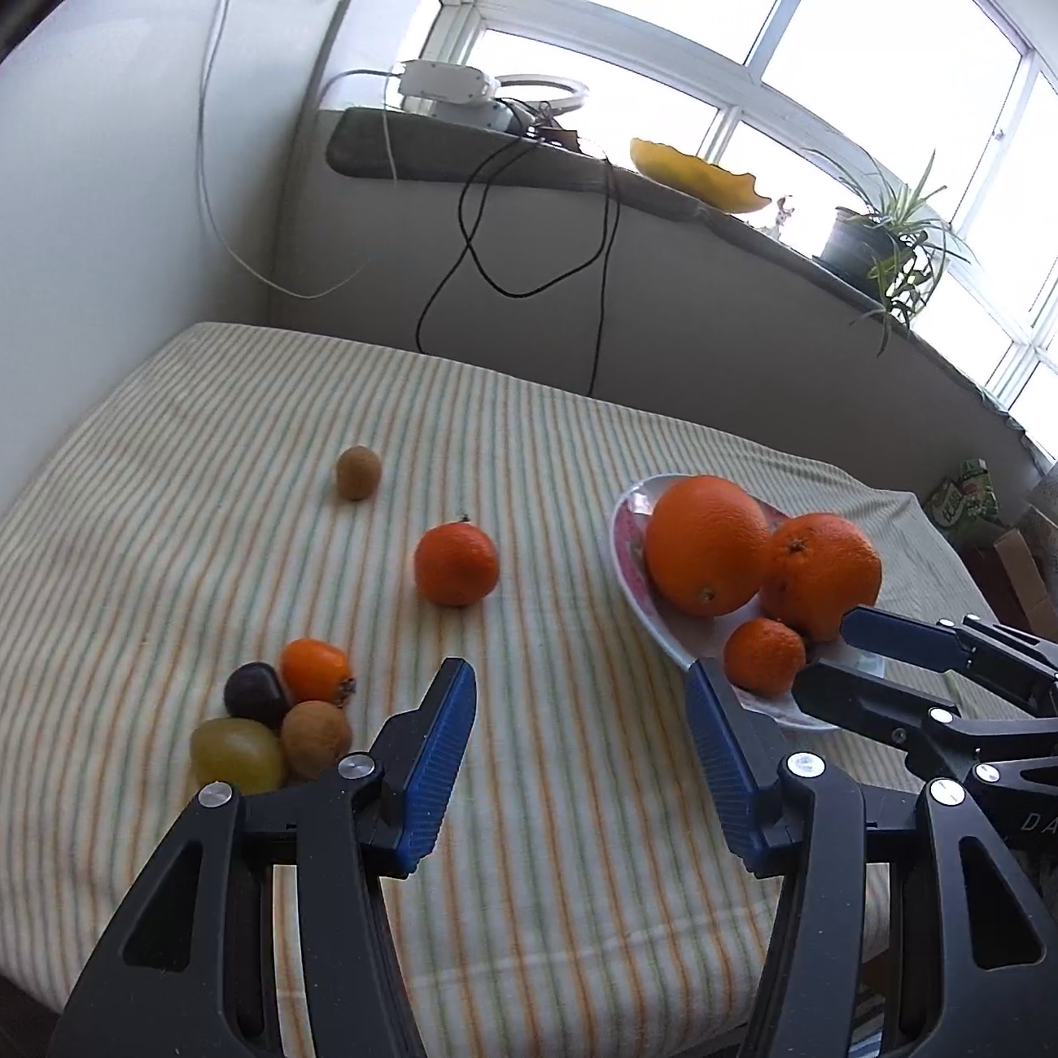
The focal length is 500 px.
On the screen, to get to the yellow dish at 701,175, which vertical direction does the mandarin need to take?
Up
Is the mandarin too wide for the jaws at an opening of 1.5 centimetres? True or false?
True
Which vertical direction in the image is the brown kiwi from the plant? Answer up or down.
Down
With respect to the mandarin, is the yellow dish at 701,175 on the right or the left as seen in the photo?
Right
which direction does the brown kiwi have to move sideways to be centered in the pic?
Right
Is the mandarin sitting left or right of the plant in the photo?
Left
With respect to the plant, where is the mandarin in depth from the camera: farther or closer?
Closer
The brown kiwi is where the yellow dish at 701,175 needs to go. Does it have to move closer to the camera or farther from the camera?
Closer
